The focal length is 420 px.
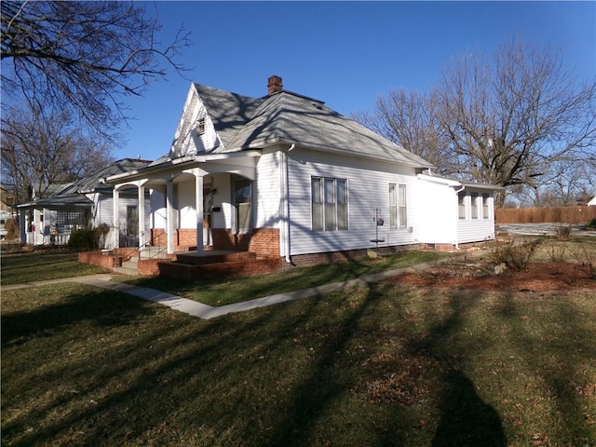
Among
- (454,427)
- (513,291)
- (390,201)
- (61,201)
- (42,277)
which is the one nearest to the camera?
(454,427)

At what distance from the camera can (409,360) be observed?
4.93 meters

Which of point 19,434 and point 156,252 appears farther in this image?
point 156,252

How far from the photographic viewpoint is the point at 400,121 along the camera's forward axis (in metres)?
36.2

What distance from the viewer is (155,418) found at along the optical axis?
3.80m

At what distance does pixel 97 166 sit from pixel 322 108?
3755 cm

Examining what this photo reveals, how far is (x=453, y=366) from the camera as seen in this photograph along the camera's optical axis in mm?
4738

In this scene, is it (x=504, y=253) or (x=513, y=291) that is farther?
(x=504, y=253)

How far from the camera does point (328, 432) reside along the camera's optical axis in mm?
3459

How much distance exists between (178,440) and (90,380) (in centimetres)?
190

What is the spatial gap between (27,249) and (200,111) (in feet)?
53.9

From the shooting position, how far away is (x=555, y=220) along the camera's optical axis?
150 ft

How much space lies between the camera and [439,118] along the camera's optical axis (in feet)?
100

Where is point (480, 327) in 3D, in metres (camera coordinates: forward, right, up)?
(6.17, 2.66, -1.52)

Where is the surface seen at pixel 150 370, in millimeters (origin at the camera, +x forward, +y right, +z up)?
(4977, -1737, -1726)

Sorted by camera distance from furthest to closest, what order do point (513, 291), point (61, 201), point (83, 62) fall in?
1. point (61, 201)
2. point (83, 62)
3. point (513, 291)

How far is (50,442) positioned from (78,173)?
50.1m

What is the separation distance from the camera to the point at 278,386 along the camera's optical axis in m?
4.39

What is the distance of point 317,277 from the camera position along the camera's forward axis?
11203 mm

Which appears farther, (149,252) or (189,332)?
(149,252)

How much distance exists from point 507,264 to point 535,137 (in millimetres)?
19312

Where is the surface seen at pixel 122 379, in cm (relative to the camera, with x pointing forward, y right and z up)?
(473, -196, -174)

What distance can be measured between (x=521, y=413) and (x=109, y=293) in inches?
346
